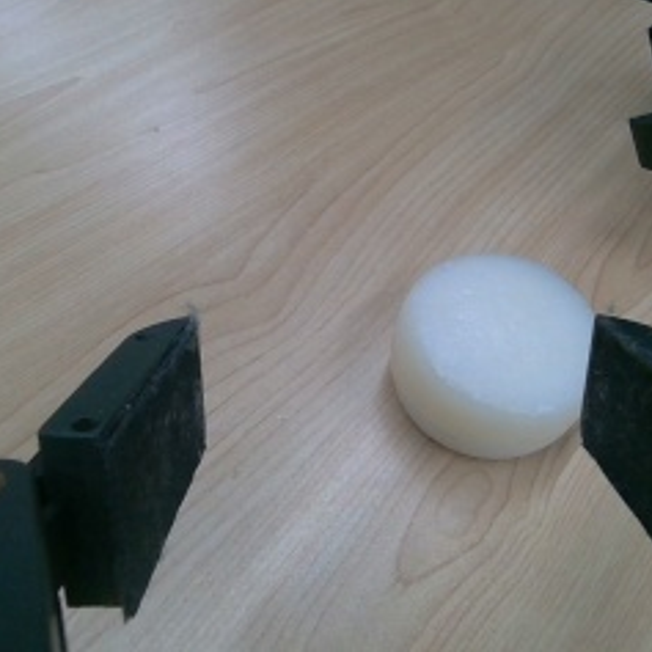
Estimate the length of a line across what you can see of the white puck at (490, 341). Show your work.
Physical size ≈ 6.6 cm
Endpoints: (475, 455), (503, 256)
Size in pixels = sqrt((503 - 475)^2 + (455 - 256)^2) = 201 px
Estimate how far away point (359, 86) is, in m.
0.32
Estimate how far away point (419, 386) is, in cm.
17.9
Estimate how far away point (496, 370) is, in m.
0.17
